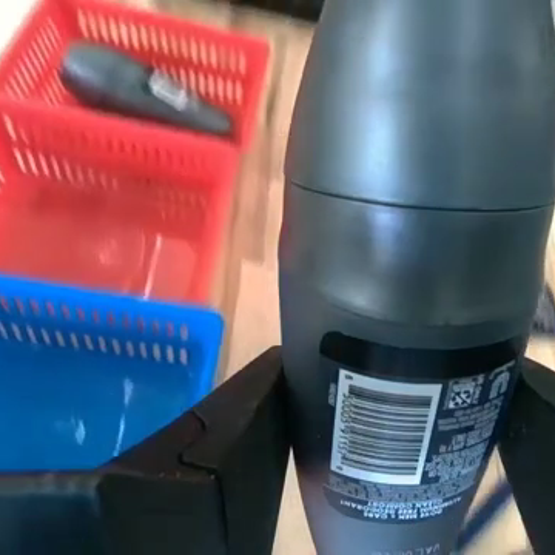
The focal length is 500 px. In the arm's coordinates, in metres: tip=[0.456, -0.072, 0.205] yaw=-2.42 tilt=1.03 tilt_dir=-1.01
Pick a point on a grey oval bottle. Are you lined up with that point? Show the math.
Grey oval bottle: at (418, 216)
Spot straight below the gripper: (391, 369)
Gap right in the image ~ -0.014 m, after correcting for the viewing angle (in raw pixels, the point is right of the landing spot)
Gap up in the image ~ -0.005 m, after correcting for the viewing angle (in raw pixels, the point is above the landing spot)
Image right, in the arm's axes = (cos(yaw), sin(yaw)) = (cos(-2.42), sin(-2.42)) = (-0.751, -0.661)
Image up, in the arm's axes = (-sin(yaw), cos(yaw)) = (0.661, -0.751)
Move = gap right * image right + gap up * image up = -0.014 * (-0.751, -0.661) + (-0.005) * (0.661, -0.751) = (0.007, 0.013) m
Goal = tip + move = (0.456, -0.072) + (0.007, 0.013) = (0.463, -0.059) m
Length of the move = sqrt(0.007**2 + 0.013**2) = 0.015 m
Lined up (within 0.02 m)? 0.015 < 0.02, so yes
